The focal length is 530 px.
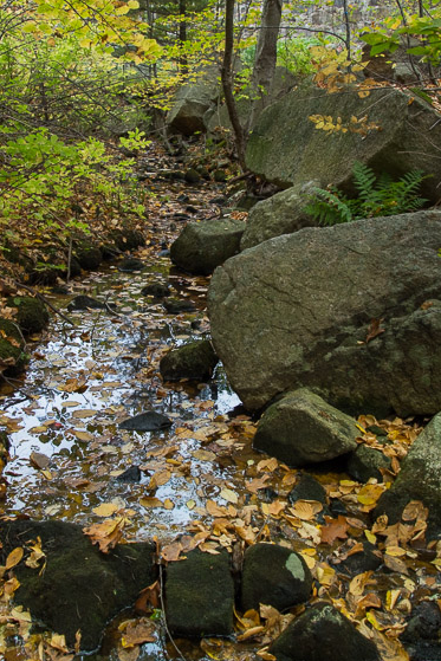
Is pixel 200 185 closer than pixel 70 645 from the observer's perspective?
No

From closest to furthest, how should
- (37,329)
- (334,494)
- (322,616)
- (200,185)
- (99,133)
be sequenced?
(322,616), (334,494), (37,329), (99,133), (200,185)

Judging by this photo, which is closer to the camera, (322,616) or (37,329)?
(322,616)

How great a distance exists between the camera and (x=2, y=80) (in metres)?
7.80

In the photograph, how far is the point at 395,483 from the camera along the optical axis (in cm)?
350

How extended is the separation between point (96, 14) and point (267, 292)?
8.36 feet

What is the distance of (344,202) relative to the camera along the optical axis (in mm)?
6136

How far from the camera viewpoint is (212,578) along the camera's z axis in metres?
2.94

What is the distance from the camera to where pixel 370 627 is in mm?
2794

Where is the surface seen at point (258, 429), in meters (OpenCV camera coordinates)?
(0.29, 0.77, 4.24)

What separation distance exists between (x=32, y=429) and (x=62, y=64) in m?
6.96

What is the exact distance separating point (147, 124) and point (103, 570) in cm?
1763

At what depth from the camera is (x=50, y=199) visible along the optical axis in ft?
24.8

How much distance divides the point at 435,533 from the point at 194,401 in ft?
7.69

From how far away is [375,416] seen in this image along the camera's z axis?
14.3 ft

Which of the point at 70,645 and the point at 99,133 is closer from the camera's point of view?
the point at 70,645

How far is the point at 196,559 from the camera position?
3.05 m

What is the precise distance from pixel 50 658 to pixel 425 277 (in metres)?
3.60

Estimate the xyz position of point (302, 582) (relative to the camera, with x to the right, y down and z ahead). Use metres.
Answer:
(0.43, 1.34, 2.95)

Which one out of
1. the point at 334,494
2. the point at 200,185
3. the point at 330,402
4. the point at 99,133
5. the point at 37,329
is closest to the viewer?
the point at 334,494

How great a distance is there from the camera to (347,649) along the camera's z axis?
2.60 m

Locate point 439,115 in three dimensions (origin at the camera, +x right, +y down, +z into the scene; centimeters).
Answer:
(241, -238, 595)

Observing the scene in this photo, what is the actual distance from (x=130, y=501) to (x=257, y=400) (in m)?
1.47
